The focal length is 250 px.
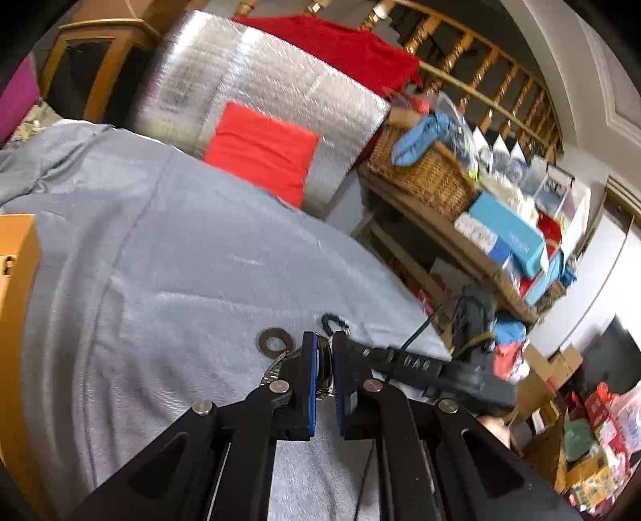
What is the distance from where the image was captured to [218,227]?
1.524ft

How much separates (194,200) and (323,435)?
53.8 cm

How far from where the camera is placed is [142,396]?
0.158 meters

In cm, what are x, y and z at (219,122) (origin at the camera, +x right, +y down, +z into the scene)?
(-37.1, -56.4, 72.7)

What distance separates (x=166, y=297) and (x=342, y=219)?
3.596 feet

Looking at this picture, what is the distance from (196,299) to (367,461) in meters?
0.290

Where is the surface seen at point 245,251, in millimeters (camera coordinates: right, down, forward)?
(-138, -43, 440)

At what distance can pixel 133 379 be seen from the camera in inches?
6.46

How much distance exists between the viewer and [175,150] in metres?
0.518

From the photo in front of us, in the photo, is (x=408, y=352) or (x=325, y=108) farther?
(x=325, y=108)

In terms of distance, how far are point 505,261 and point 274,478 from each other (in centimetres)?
80.9

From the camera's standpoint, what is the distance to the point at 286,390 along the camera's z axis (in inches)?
2.99

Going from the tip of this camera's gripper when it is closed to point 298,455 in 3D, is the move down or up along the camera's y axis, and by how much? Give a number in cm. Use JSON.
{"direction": "down", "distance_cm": 14.3}

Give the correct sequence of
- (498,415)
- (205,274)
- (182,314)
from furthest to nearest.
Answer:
(205,274) > (182,314) > (498,415)

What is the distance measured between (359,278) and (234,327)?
0.364 metres

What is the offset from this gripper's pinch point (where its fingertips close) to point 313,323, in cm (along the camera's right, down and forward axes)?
(-1.0, 4.0, 24.0)

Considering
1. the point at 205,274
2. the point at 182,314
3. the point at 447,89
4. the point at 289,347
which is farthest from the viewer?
the point at 447,89

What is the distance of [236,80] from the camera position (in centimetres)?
68.3

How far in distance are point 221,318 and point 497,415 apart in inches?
12.38

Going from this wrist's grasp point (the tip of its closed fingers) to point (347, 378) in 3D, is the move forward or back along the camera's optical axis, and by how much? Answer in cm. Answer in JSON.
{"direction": "back", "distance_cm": 4.6}

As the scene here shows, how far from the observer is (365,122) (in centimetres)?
91.8

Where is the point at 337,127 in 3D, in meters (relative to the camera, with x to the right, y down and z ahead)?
(0.075, -0.631, 0.918)

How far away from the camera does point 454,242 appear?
0.612 metres

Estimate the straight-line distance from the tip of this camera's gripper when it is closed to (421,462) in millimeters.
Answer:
92

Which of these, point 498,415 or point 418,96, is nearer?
point 498,415

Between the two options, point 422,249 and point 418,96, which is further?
point 422,249

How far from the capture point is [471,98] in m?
1.087
